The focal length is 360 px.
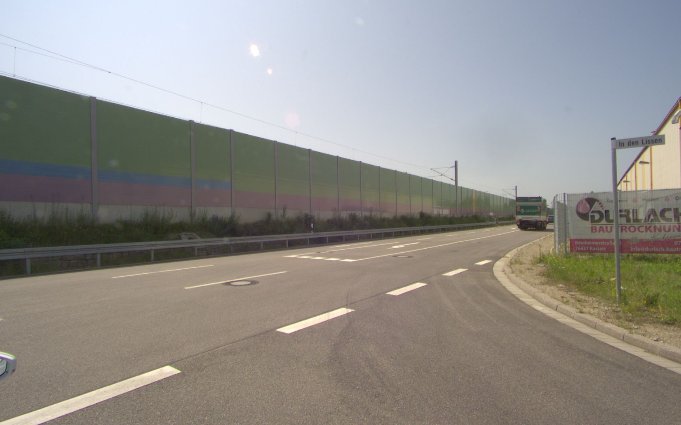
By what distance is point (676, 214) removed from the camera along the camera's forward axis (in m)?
9.94

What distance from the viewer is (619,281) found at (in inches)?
288

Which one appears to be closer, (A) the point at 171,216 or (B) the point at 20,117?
(B) the point at 20,117

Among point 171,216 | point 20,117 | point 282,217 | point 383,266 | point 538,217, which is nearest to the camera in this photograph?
point 383,266

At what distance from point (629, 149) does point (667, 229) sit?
6.26 metres

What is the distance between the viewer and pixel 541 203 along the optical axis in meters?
39.6

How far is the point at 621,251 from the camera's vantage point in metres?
10.6

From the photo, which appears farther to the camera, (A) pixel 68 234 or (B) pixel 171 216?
(B) pixel 171 216

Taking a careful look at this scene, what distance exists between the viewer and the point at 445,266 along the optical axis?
37.9 feet

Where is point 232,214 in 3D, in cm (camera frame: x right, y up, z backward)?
(-656, -14, -2194)

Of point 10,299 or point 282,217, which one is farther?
point 282,217

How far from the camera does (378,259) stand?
13313mm

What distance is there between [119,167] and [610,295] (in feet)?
61.2

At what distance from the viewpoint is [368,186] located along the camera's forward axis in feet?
117

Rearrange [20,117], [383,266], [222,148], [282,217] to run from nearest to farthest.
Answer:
1. [383,266]
2. [20,117]
3. [222,148]
4. [282,217]

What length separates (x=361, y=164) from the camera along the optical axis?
34.6 meters

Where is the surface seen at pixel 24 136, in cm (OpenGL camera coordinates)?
(-1229, 284, -1406)

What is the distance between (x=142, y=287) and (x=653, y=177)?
4345 centimetres

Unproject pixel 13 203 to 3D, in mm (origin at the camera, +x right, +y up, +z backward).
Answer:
(-12447, 312, -13703)

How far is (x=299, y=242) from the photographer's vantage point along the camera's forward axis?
23.4 meters

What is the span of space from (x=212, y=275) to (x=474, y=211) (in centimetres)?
6447

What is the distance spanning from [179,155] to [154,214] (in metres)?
3.33

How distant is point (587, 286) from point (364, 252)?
9.68m
